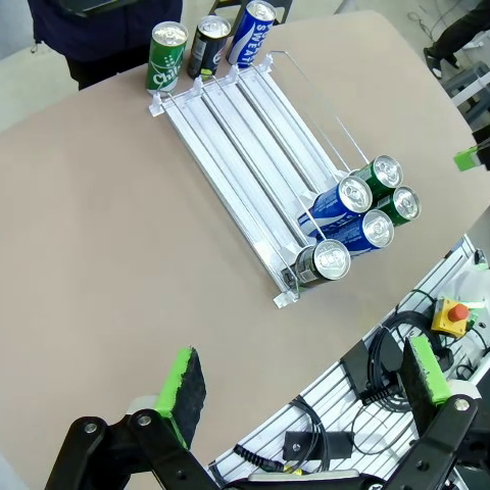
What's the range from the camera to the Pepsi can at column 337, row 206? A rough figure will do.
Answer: The camera is 0.48 m from the Pepsi can at column 337, row 206.
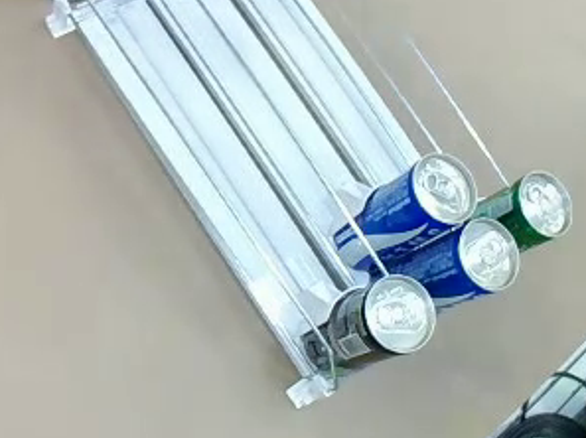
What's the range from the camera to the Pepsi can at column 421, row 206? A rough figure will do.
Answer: The camera is 0.47 m from the Pepsi can at column 421, row 206.
